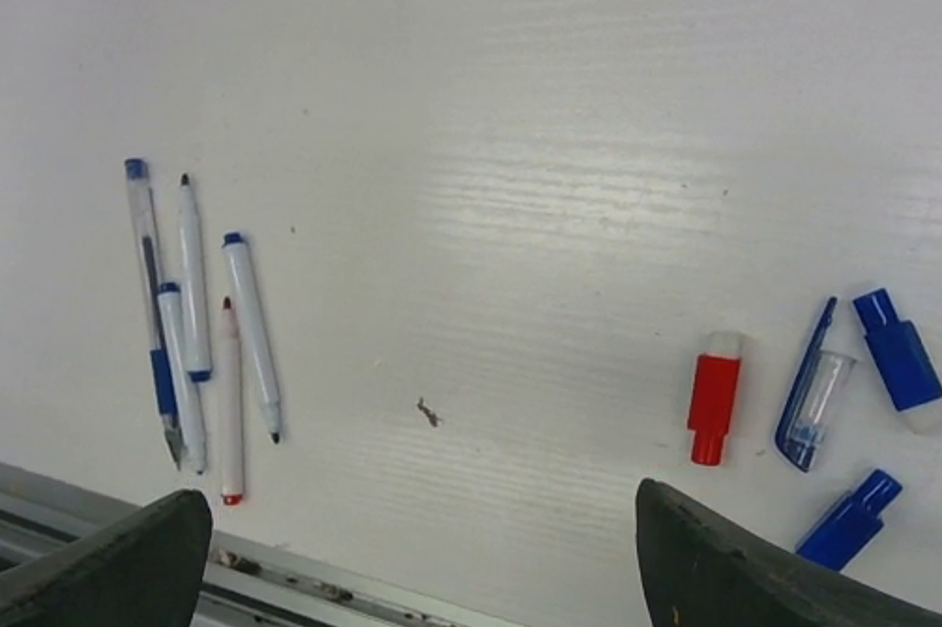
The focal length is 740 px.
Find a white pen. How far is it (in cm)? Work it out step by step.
Pixel: (236, 246)
Edge pixels: (233, 232), (277, 442)
Span in pixels = √((277 - 233)² + (442 - 232)²) = 215 px
Real span ≈ 8.7 cm
Depth = focal length × real span / span in pixels = 740 × 8.7 / 215 = 29.9 cm
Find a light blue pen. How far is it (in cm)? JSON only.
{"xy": [135, 169], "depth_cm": 32.0}
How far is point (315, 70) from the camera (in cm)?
27.9
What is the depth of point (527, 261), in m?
0.25
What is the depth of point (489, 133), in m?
0.25
